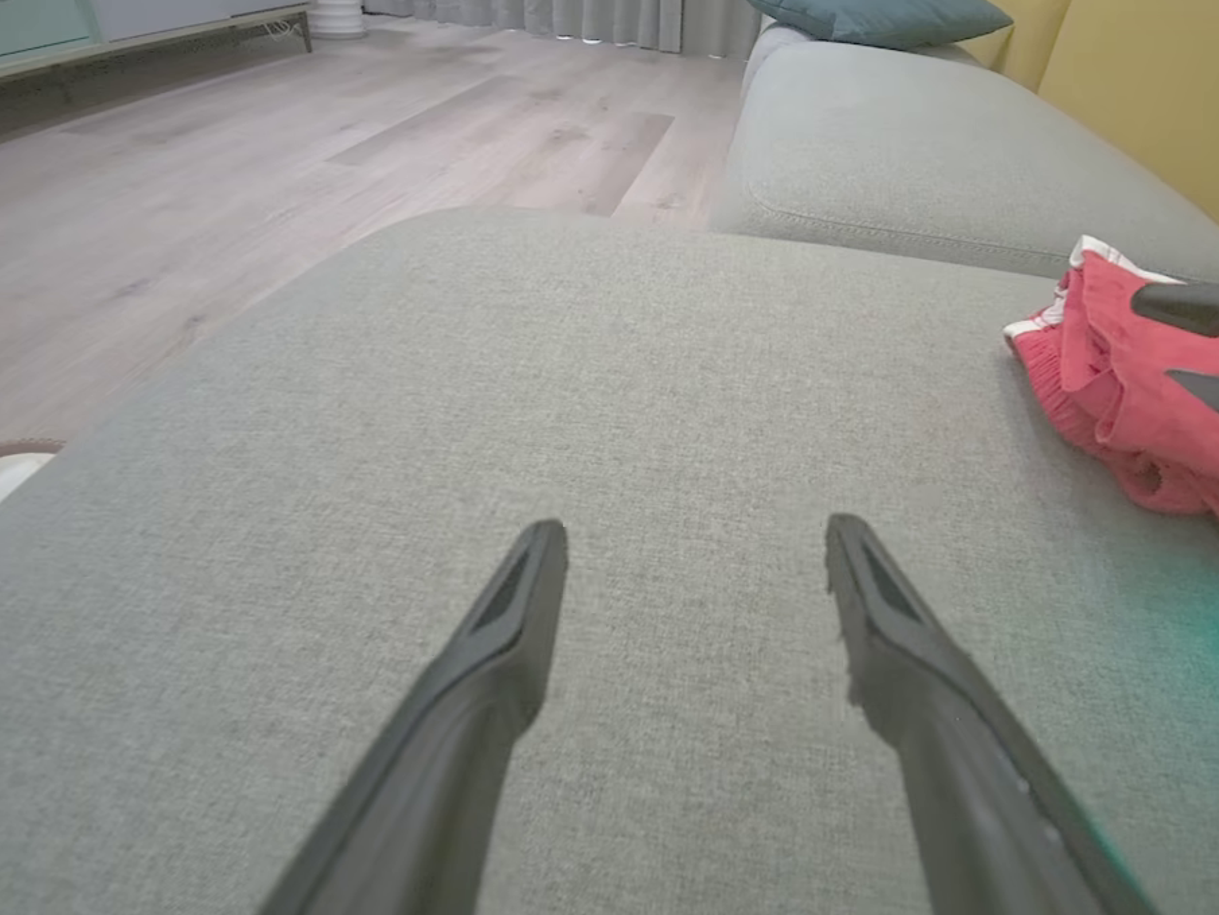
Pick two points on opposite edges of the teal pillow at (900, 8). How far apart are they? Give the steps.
Physical size ≈ 56.8 cm
Opposite edges: (756, 8), (997, 8)
Apparent size = 997 − 756 = 241 px
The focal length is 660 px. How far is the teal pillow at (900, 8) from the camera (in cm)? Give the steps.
Depth = focal length × physical size ÷ apparent size = 660 × 56.8 ÷ 241 = 155.6 cm
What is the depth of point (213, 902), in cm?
14.4
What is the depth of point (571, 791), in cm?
16.5
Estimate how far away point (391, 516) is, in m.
0.221
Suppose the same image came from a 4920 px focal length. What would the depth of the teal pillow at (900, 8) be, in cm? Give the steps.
Depth = focal length × physical size ÷ apparent size = 4920 × 56.8 ÷ 241 = 1159.6 cm
